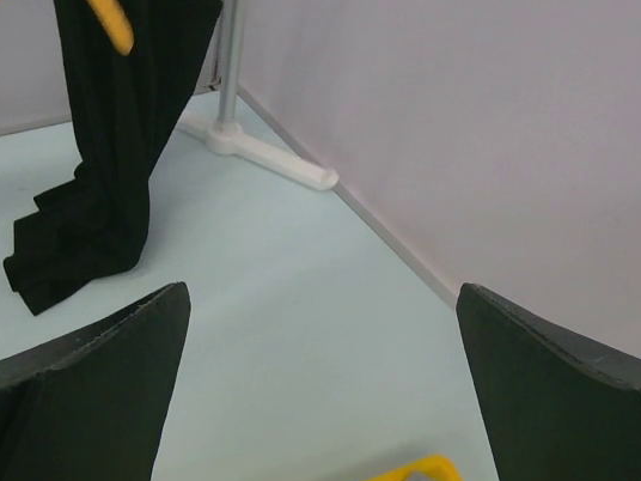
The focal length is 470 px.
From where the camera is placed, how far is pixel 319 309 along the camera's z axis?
57.5cm

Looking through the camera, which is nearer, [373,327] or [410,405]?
[410,405]

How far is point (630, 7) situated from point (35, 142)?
69.7 centimetres

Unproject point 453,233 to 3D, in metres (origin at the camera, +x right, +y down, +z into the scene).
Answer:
(0.179, -0.009, 0.624)

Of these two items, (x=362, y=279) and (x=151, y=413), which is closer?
(x=151, y=413)

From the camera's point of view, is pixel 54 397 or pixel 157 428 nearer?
pixel 54 397

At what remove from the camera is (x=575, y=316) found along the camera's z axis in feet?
1.755

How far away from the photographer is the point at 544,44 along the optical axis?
45.9cm

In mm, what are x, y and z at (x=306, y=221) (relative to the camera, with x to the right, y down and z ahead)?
(-19, -26, 667)

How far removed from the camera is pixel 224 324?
1.733 feet

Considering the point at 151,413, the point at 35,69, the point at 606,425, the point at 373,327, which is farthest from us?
the point at 35,69

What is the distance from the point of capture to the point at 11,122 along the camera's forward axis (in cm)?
69.3

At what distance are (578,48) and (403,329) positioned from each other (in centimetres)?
36.0

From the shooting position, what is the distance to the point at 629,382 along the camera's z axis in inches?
2.81

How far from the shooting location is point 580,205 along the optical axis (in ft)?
1.597

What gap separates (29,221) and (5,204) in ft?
0.178

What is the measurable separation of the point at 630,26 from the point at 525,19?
9.7 cm

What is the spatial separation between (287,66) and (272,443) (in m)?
0.564

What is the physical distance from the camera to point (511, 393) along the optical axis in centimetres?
10.7

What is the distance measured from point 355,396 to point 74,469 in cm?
45.6

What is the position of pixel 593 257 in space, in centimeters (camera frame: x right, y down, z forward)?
(29.4, 1.9, 49.6)

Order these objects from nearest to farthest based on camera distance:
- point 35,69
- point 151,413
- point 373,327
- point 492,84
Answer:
point 151,413 < point 492,84 < point 373,327 < point 35,69

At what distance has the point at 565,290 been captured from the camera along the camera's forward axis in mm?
534
